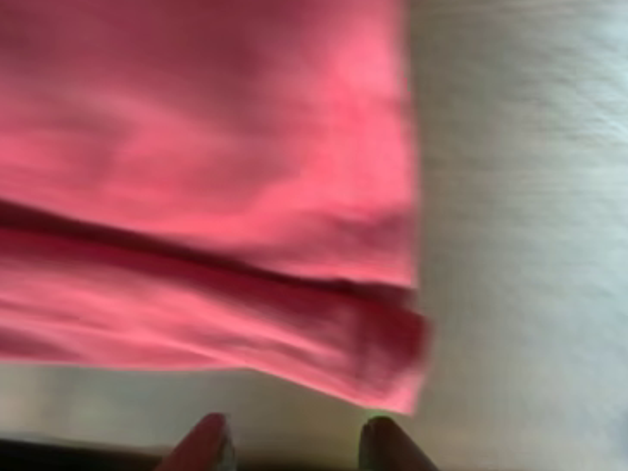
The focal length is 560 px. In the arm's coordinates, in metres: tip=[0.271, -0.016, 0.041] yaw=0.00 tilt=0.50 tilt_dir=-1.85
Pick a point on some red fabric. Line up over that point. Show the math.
Red fabric: at (83, 156)
Going straight down, the gripper lands at: (323, 255)
Offset right in the picture ≈ -0.049 m
Offset up in the picture ≈ 0.019 m
Picture right, in the arm's axes = (cos(yaw), sin(yaw)) = (cos(0.00), sin(0.00)) = (1.000, 0.000)
Picture up, in the arm's axes = (-sin(yaw), cos(yaw)) = (0.000, 1.000)
Move = offset right × picture right + offset up × picture up = -0.049 × (1.000, 0.000) + 0.019 × (0.000, 1.000) = (-0.049, 0.019) m
Target = tip + move = (0.271, -0.016) + (-0.049, 0.019) = (0.222, 0.003) m
Length of the move = √((-0.049)² + 0.019²) = 0.053 m
Lined up already (within 0.02 m)? 0.053 ≥ 0.02, so no
